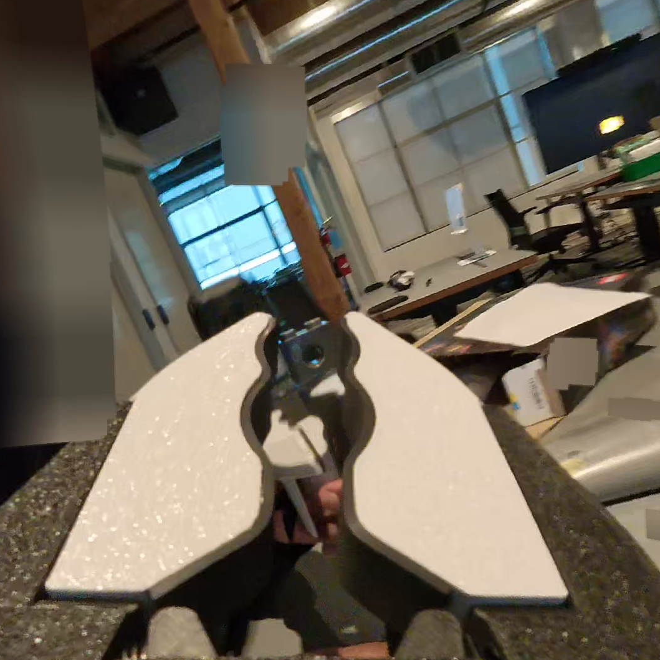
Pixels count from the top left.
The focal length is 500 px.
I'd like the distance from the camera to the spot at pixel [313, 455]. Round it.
0.21 meters

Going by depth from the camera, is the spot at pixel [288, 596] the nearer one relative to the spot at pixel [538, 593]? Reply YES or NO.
NO

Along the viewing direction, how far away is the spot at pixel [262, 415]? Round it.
0.10 meters

